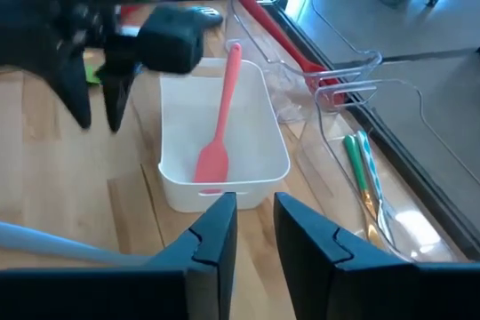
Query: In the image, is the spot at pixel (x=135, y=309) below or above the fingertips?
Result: The spot at pixel (x=135, y=309) appears below the fingertips in the image.
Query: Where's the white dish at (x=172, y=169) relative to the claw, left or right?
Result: That's left.
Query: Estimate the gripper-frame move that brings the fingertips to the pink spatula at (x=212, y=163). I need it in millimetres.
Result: The hand-frame displacement from the fingertips to the pink spatula at (x=212, y=163) is 37 mm to the left, 77 mm down and 238 mm forward.
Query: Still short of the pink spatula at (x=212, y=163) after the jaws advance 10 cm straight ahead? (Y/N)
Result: Y.
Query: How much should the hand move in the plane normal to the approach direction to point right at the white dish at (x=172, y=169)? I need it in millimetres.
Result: The sideways and vertical offset from the gripper's axis to the white dish at (x=172, y=169) is 89 mm to the left and 90 mm down.
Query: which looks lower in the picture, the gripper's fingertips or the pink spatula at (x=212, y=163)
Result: In the picture, the gripper's fingertips appear lower than the pink spatula at (x=212, y=163).
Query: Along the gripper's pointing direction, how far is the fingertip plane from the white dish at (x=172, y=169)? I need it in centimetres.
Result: Still 24.9 cm.
